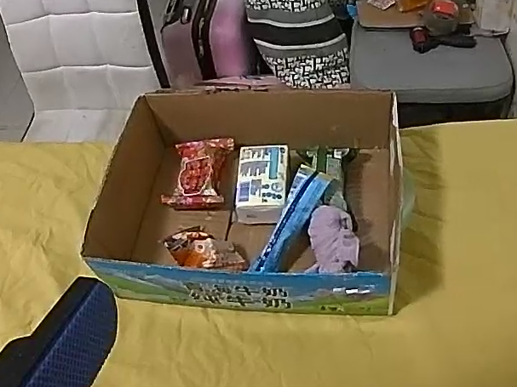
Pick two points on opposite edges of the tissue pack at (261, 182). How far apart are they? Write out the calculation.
Real size ~ 11.4 cm
Edges: (260, 223), (263, 145)
Apparent size = sqrt((263 - 260)**2 + (223 - 145)**2) = 78 px
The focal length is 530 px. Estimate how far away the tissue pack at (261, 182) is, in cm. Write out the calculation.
Depth = focal length * real size / apparent size = 530 * 11.4 / 78 = 77.5 cm
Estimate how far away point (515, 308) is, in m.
0.606
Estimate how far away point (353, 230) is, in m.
0.705
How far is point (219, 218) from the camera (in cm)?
73.6
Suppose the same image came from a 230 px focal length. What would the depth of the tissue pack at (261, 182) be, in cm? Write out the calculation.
Depth = focal length * real size / apparent size = 230 * 11.4 / 78 = 33.6 cm
